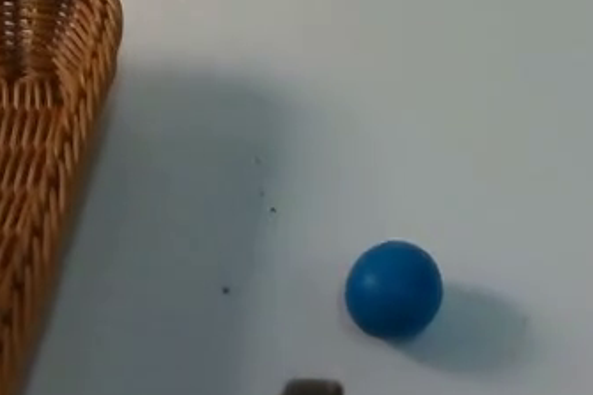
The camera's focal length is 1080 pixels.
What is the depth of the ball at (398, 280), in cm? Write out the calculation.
Real size ≈ 4.4 cm
Edges: (371, 335), (417, 244)
Size in pixels = sqrt((417 - 371)^2 + (335 - 244)^2) = 102 px
Depth = focal length * real size / size in pixels = 1080 * 4.4 / 102 = 46.6 cm
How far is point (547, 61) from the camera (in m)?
0.595
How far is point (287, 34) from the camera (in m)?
0.597
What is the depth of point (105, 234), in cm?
51.4
